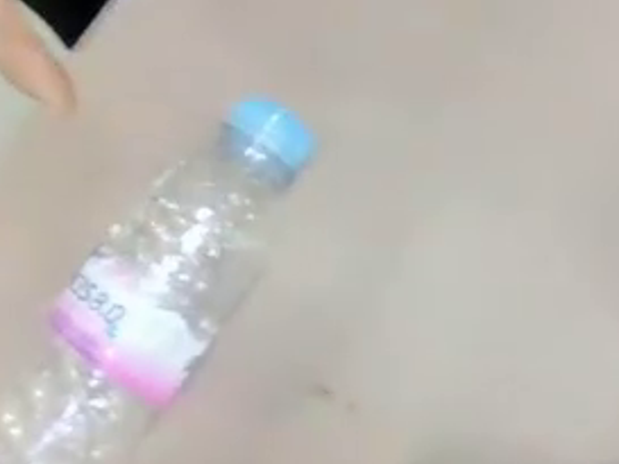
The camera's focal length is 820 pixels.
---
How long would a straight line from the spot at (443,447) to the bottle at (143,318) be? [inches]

4.9 in or so.

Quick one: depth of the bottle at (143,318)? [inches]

It's 10.6 in away.

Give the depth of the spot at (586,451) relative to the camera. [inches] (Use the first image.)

It's about 11.9 in away.

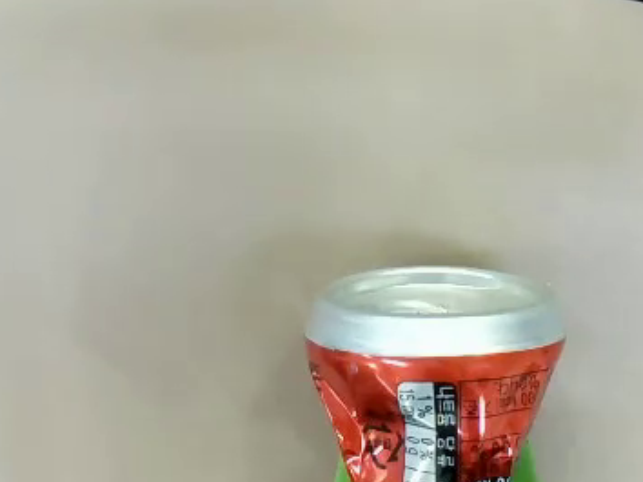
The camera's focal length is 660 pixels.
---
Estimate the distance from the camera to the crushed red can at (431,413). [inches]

Depth: 4.2 in.

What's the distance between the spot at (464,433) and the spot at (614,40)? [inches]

Best guess: 3.9 in.

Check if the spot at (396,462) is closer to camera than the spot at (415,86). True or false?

true

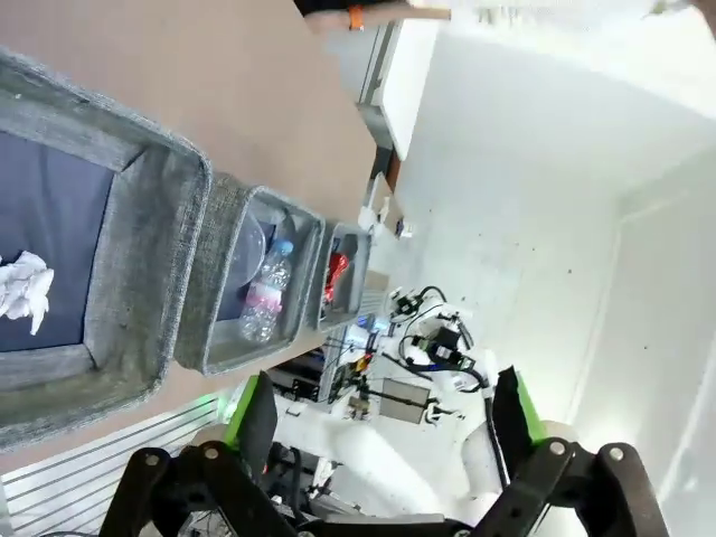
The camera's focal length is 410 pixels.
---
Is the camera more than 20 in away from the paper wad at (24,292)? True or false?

false

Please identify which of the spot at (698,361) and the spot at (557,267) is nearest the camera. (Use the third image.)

Closer: the spot at (698,361)

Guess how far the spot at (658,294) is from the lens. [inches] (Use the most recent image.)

The camera is 100.9 in from the spot at (658,294).

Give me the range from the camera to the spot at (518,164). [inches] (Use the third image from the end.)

Maybe 12.9 in.

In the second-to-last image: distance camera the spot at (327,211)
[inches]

Looks like 6.0 in.

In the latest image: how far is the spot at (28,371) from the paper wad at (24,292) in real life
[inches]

Just about 3.5 in.

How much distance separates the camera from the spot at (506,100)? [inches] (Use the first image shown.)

13.1 in or so.

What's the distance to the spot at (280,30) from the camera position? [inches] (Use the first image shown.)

The spot at (280,30) sits about 13.6 in away.

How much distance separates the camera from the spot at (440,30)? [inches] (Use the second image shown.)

Somewhere near 5.7 in.

